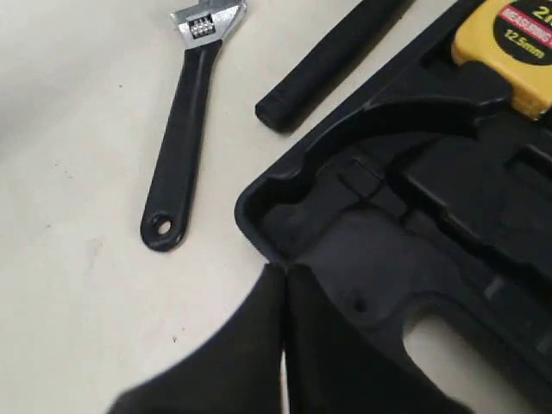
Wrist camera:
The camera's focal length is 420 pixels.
pixel <187, 62> distance from viewpoint: 11 in
nearer item, pixel <547, 280> vs pixel <524, 146>: Pixel <547, 280>
depth of the black toolbox near <252, 206>: 8 in
pixel <457, 254> camera depth: 8 in
true distance pixel <200, 93> to the black toolbox near <252, 206>: 3 in
depth reading for pixel <108, 197>: 10 in
nearest pick (pixel <200, 93>, pixel <423, 70>): Pixel <423, 70>
pixel <457, 254> ↔ pixel <108, 197> distance: 7 in
